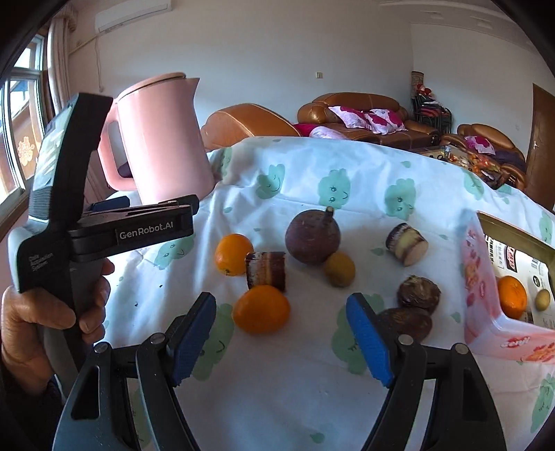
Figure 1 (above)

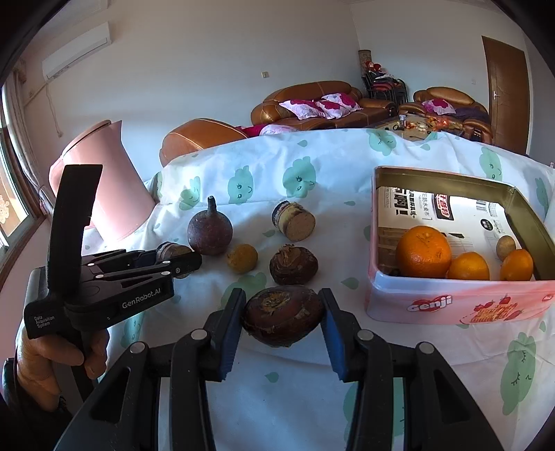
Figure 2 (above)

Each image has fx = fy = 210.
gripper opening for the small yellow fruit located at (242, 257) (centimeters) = 3.0
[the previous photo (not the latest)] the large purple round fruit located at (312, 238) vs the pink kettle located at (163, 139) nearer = large purple round fruit
